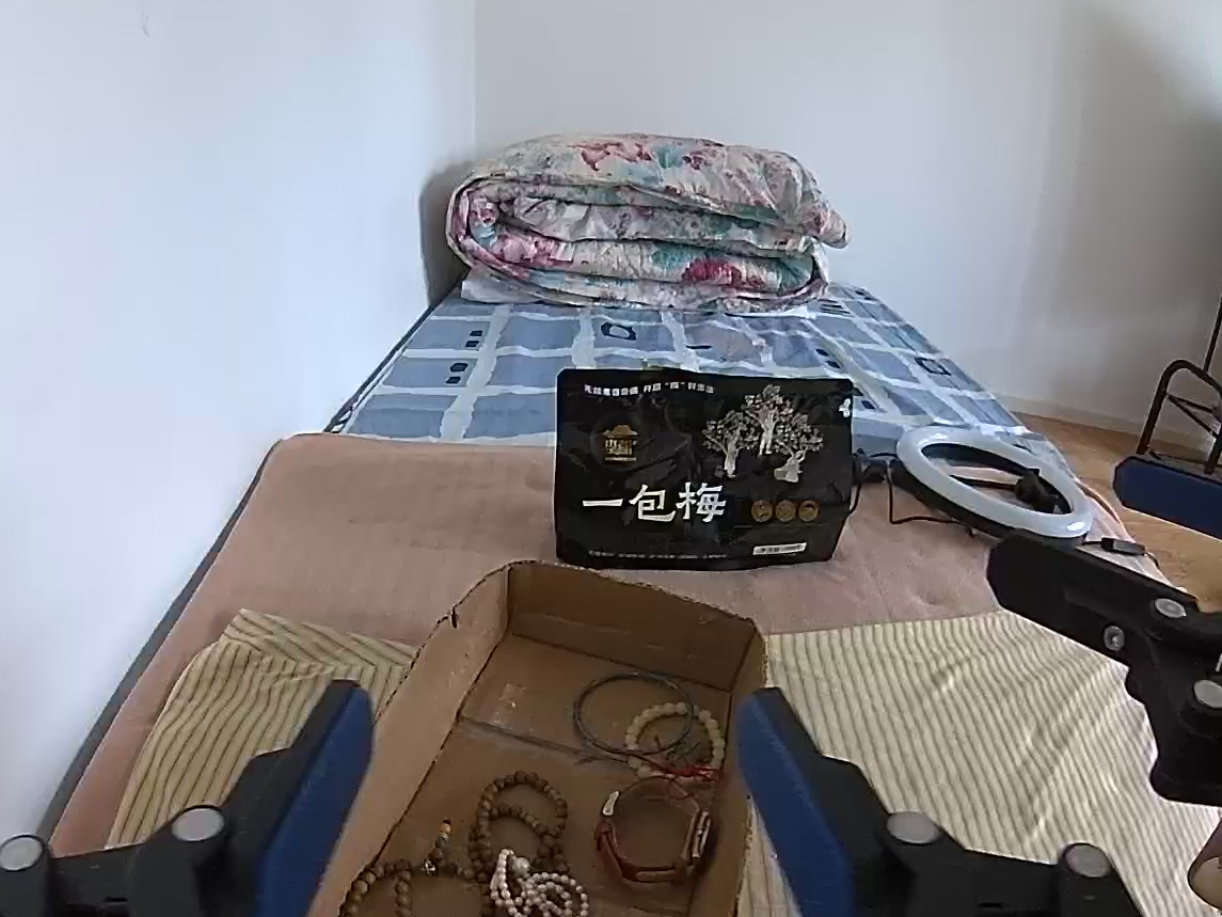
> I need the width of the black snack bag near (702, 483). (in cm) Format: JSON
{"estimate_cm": 15.3}
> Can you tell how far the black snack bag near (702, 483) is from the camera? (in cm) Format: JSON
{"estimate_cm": 49.4}
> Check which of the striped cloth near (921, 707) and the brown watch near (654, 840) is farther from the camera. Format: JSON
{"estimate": "striped cloth"}
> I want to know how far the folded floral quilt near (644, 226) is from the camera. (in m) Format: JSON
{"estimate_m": 1.106}
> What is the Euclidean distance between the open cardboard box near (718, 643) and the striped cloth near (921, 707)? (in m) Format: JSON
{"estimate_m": 0.159}
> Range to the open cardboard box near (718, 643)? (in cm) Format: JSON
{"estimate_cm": 38.4}
